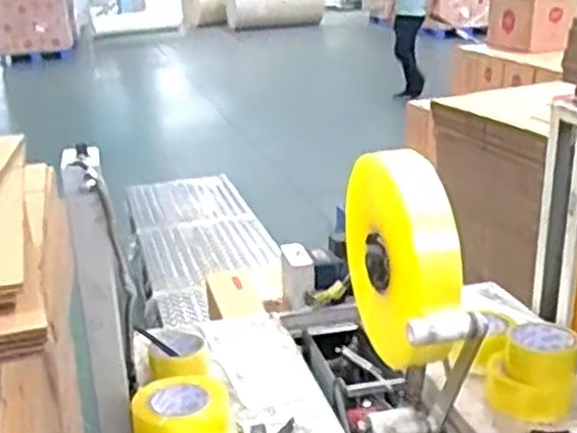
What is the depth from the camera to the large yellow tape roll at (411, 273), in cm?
94.4
